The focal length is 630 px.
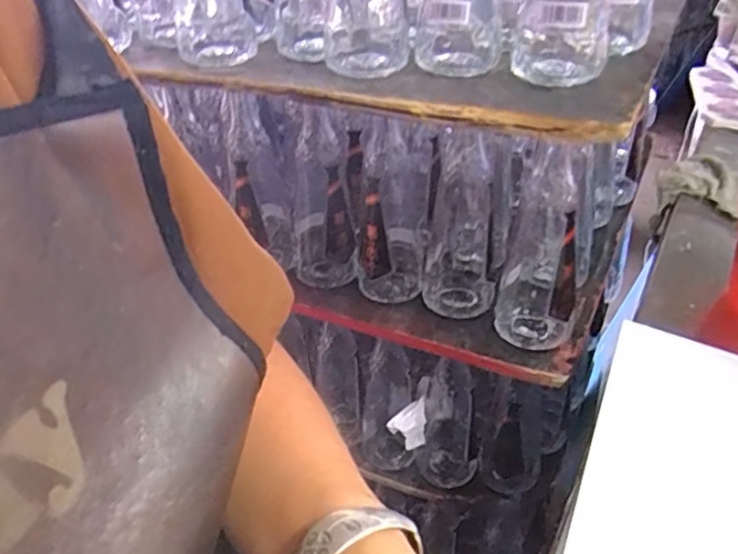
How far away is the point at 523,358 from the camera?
0.555 meters

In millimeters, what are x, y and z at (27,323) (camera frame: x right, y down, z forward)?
(-98, 13, 182)

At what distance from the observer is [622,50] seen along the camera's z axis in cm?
53.6

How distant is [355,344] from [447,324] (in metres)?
0.144

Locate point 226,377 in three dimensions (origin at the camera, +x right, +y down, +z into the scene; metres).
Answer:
(-0.054, 0.038, 0.239)

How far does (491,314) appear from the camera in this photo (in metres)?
0.592

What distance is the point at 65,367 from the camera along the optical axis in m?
0.193

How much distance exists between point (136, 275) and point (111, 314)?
1.6cm

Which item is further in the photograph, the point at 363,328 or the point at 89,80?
the point at 363,328

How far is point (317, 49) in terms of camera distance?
1.732 feet

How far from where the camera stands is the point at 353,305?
0.627 meters

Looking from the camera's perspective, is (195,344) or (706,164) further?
(706,164)

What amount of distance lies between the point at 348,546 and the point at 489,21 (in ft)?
1.367

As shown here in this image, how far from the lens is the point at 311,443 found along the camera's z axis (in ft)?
0.918

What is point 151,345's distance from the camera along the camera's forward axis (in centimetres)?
22.0

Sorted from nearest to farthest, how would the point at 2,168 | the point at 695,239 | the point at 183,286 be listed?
the point at 2,168
the point at 183,286
the point at 695,239

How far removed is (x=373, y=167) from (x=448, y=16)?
147mm

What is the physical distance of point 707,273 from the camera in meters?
0.590

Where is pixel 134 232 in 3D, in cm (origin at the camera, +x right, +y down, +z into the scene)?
(-7.9, -1.5, 21.3)

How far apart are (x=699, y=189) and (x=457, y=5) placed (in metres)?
0.400

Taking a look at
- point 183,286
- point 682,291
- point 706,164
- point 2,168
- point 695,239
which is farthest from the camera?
point 706,164

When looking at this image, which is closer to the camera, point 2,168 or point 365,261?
point 2,168

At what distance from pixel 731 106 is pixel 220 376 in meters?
0.958
